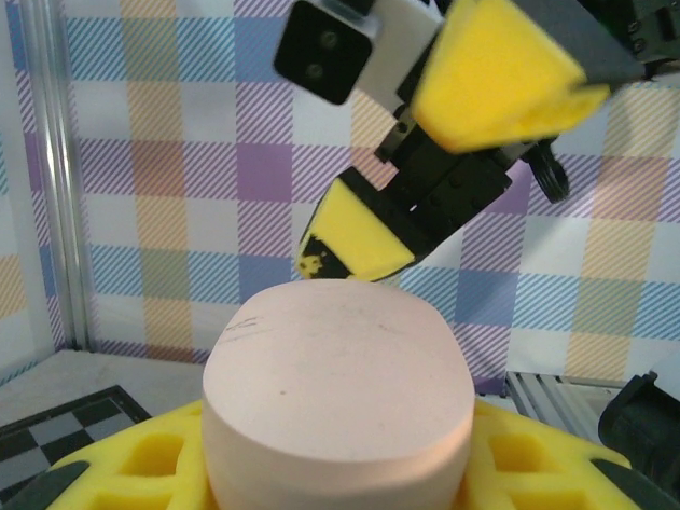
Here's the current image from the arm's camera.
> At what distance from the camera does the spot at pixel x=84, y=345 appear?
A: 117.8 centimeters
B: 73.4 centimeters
B: 73.4 centimeters
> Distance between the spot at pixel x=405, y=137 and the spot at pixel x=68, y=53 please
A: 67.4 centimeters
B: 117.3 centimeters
A: 67.4 centimeters
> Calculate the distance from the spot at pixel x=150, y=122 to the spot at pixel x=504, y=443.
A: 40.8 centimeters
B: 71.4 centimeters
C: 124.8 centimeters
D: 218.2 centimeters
B: 71.4 centimeters
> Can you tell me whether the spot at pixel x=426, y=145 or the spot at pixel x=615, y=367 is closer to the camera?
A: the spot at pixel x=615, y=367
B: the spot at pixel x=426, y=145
B: the spot at pixel x=426, y=145
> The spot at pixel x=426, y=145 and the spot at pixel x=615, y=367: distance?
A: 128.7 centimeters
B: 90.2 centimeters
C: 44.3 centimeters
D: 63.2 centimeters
D: 63.2 centimeters
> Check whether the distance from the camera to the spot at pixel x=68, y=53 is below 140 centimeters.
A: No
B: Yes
B: Yes
